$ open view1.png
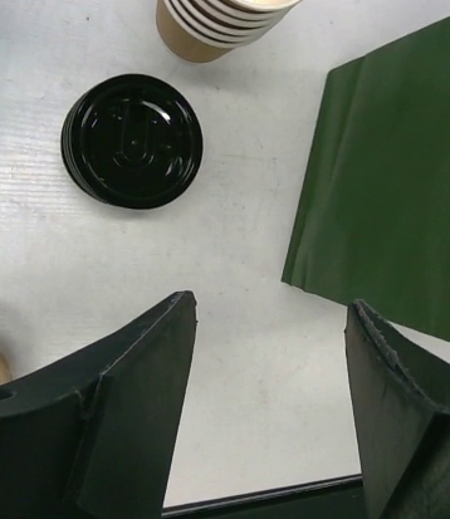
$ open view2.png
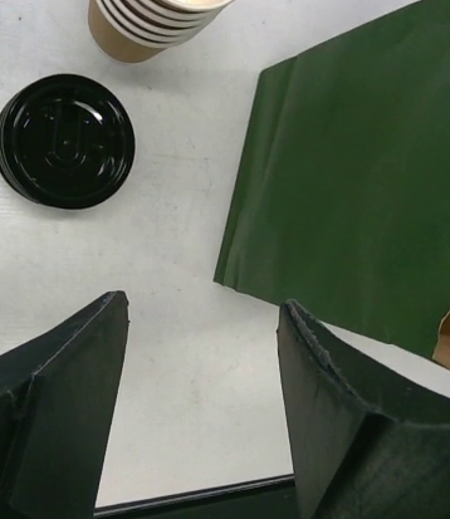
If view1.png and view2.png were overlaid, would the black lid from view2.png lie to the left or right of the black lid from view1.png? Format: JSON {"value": "left"}
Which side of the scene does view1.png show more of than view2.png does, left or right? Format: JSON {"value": "left"}
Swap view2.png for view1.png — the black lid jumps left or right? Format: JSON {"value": "right"}
